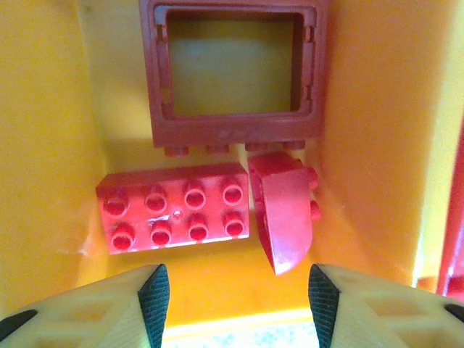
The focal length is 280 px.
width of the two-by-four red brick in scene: 35 mm
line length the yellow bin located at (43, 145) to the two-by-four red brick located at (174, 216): 56 mm
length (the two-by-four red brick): 62 mm
